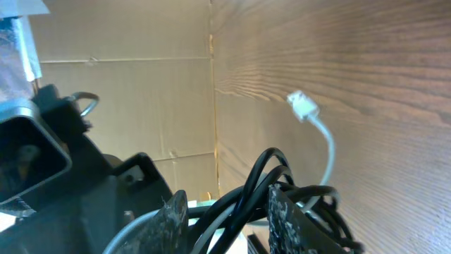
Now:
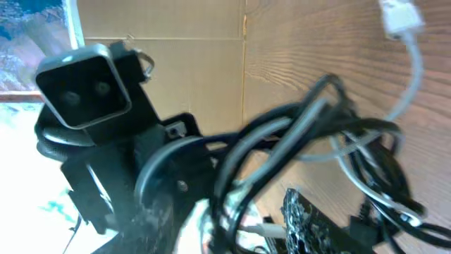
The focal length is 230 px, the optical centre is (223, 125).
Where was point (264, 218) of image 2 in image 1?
[248, 237]
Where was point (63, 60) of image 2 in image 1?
moved
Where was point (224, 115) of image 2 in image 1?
[197, 134]
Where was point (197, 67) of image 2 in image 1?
[166, 87]
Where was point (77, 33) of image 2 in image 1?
[31, 57]
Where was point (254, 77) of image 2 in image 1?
[224, 93]
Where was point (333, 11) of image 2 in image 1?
[297, 22]
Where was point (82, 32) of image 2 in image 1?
[37, 56]
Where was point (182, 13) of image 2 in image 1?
[147, 34]
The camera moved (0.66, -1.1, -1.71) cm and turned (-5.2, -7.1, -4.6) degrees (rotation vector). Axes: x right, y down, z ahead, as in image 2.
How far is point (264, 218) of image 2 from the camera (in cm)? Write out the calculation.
Same point in image 1: (248, 237)
Lens distortion: small
Without the rotation = (248, 237) rotated by (5.2, 7.1, 4.6) degrees = (268, 217)
Parallax in x = 268 − 264 = 4 px, too small to triangulate
Estimated depth ≈ 68.6 cm
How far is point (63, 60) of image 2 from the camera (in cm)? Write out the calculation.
Same point in image 1: it moved, so can't triangulate
Estimated depth ≈ 12.8 cm
